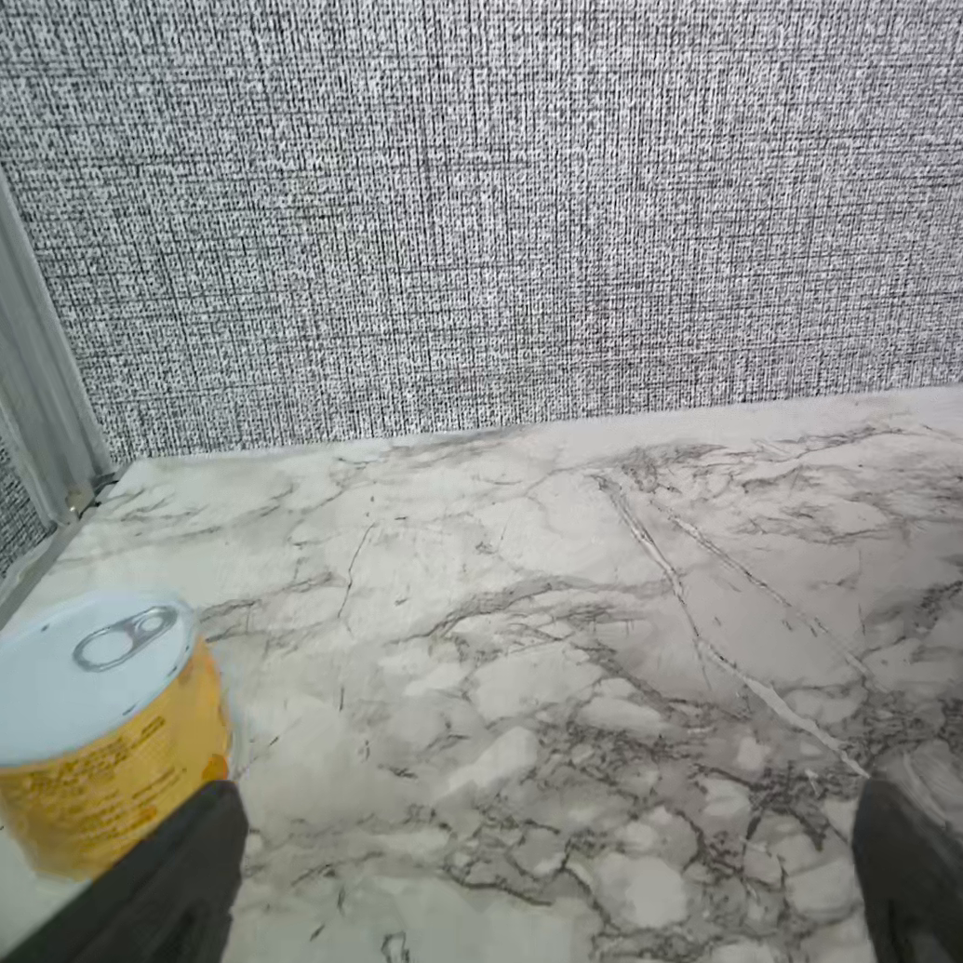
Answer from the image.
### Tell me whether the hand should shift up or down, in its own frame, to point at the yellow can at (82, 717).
down

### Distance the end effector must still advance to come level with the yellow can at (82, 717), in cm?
7.7 cm

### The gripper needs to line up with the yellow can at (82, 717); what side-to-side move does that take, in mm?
141 mm left

